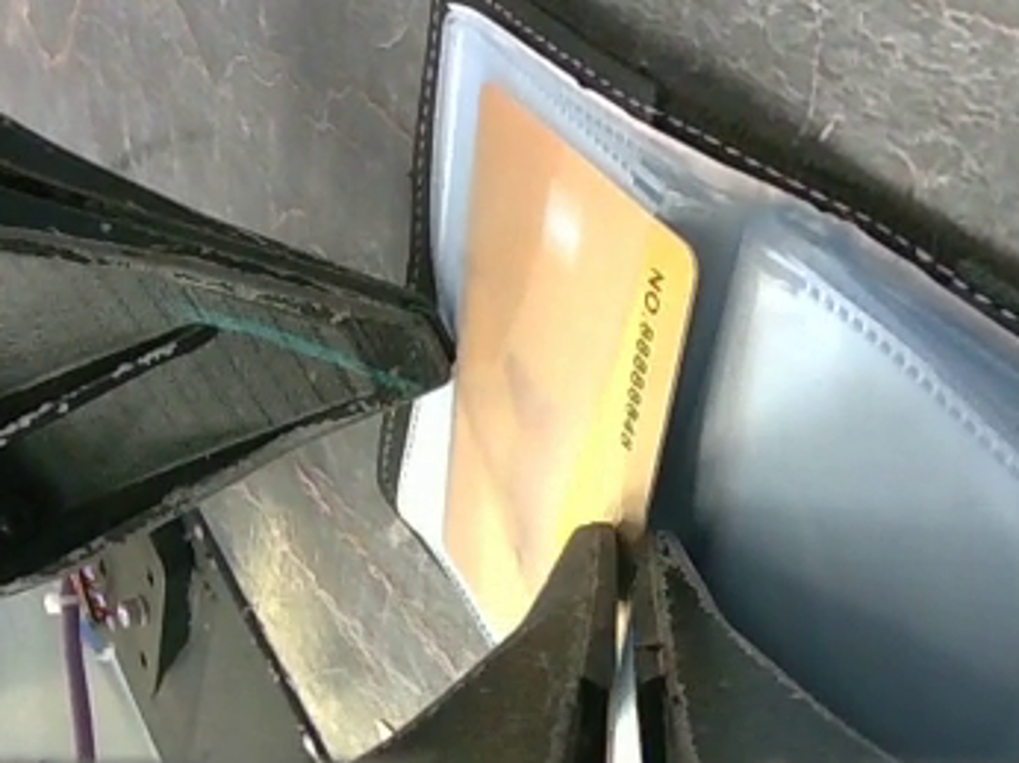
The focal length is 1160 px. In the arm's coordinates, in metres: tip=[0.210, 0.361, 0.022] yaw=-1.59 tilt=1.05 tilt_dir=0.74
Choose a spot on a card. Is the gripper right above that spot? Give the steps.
Card: at (581, 281)
Going straight down, the gripper lands at: (694, 533)
Gap right in the image ≈ -0.008 m
Gap up in the image ≈ 0.035 m
Image right, in the arm's axes = (cos(yaw), sin(yaw)) = (cos(-1.59), sin(-1.59)) = (-0.019, -1.000)
Image up, in the arm's axes = (-sin(yaw), cos(yaw)) = (1.000, -0.019)
Move = gap right × image right + gap up × image up = -0.008 × (-0.019, -1.000) + 0.035 × (1.000, -0.019) = (0.035, 0.007) m
Goal = tip + move = (0.210, 0.361) + (0.035, 0.007) = (0.245, 0.368) m
Length of the move = √(0.035² + 0.007²) = 0.036 m
Lined up (within 0.02 m)? 0.036 ≥ 0.02, so no
